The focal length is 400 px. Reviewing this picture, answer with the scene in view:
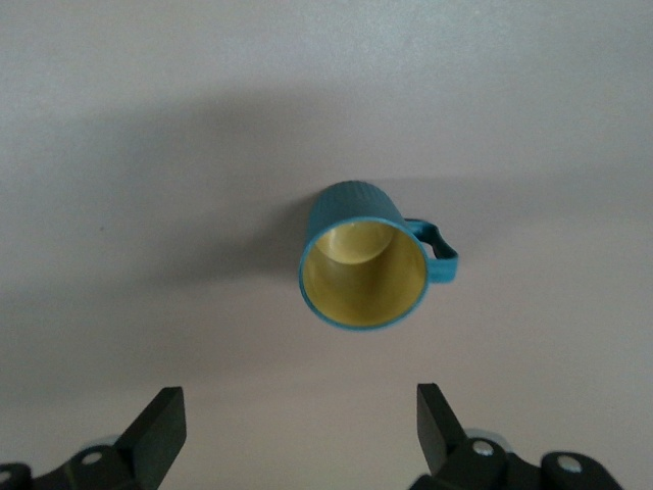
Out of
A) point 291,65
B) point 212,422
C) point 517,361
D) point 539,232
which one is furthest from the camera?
point 212,422

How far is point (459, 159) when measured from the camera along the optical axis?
32.0 centimetres

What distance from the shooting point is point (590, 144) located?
31.6cm

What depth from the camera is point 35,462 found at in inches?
18.03

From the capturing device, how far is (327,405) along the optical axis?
427mm

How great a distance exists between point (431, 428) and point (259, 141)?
249 millimetres

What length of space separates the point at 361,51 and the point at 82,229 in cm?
27.6

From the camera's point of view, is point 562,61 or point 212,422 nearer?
point 562,61

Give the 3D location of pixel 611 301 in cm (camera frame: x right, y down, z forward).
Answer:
(27.3, 5.3, 37.7)

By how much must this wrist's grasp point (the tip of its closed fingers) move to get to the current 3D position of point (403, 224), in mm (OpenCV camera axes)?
(60, -75, 97)

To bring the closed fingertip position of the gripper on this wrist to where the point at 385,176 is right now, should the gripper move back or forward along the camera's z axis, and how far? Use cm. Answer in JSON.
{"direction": "forward", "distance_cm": 16.2}

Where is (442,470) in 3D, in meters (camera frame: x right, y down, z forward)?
(0.028, 0.055, 0.097)

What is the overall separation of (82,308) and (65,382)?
99mm

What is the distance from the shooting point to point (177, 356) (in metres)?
0.398

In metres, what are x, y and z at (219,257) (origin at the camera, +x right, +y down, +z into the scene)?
(-0.098, 0.010, 0.354)

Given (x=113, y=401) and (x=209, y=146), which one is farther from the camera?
(x=113, y=401)

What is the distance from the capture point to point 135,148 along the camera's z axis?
0.314 m

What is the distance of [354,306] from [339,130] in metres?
0.137

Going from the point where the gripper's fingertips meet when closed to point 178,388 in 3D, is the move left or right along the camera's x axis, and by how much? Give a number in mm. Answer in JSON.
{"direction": "left", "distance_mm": 48}

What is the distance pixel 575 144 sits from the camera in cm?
31.6

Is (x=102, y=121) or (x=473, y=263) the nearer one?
(x=102, y=121)

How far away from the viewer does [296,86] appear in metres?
0.297

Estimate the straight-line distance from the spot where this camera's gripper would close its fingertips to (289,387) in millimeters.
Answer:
270

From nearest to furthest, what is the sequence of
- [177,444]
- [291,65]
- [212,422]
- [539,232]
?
1. [177,444]
2. [291,65]
3. [539,232]
4. [212,422]

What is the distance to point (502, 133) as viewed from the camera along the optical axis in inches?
12.28

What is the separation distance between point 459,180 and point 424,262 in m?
0.107

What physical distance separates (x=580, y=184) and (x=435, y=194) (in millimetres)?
122
